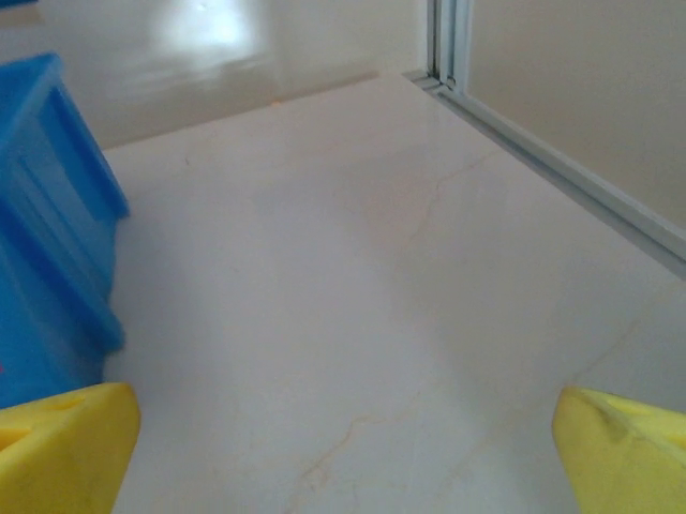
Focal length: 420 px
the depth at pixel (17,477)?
6.2 cm.
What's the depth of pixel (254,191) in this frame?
33.0 cm.
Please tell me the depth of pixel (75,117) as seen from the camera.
27.5 cm.
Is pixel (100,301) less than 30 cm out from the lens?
Yes.
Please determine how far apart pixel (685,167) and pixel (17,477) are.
37.1 cm.
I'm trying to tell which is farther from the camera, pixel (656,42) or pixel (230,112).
Pixel (230,112).
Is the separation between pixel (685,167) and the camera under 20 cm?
No.
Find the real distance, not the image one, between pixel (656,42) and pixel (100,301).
37.9 cm.
